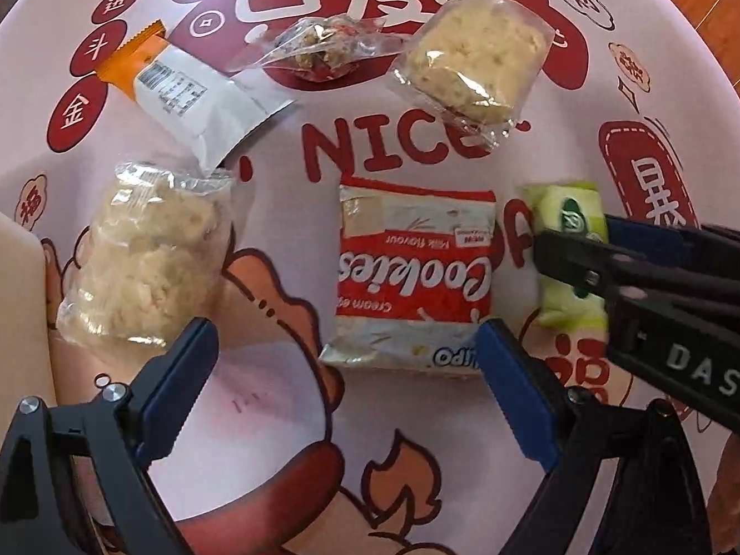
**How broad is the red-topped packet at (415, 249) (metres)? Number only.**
0.058

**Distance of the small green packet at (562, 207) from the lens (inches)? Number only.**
5.0

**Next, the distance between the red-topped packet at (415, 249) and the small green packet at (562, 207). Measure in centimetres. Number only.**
7.1

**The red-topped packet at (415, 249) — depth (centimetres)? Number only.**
12.6

